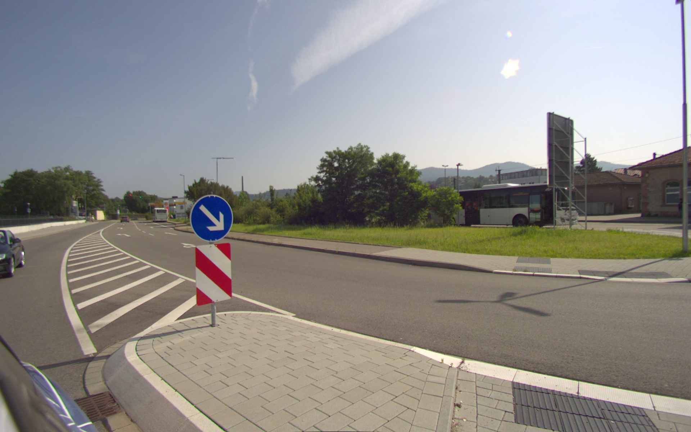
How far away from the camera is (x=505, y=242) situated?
13811 mm

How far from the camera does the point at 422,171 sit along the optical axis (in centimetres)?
2952

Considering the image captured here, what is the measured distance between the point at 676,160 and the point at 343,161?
28.7 m

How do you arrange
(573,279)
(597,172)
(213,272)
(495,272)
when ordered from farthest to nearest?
(597,172)
(213,272)
(495,272)
(573,279)

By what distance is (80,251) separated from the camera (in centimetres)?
1701

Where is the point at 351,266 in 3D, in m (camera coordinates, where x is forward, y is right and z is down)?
(11.00, 0.34, 1.55)

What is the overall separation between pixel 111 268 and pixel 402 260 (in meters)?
9.50

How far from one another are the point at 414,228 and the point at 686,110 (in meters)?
14.2

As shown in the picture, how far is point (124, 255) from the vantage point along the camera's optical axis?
15.1 metres

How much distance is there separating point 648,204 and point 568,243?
29.1 m

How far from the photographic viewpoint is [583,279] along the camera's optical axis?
8.16 m

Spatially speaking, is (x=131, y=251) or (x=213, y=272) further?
(x=131, y=251)

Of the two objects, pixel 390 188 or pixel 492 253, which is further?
pixel 390 188

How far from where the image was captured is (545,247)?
12.5 m

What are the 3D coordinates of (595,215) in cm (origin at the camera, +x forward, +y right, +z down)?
(3781, 2692, 5)

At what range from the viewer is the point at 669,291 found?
6552 millimetres

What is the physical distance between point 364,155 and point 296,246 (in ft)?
45.9

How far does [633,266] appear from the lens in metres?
9.16

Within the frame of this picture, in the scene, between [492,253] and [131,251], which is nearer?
[492,253]

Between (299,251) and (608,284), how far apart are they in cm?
1113

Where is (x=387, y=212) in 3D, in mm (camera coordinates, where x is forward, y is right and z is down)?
(27382, 3624, -159)

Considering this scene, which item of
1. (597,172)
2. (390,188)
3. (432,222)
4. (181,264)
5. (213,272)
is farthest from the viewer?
(597,172)

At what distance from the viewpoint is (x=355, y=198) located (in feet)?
95.5
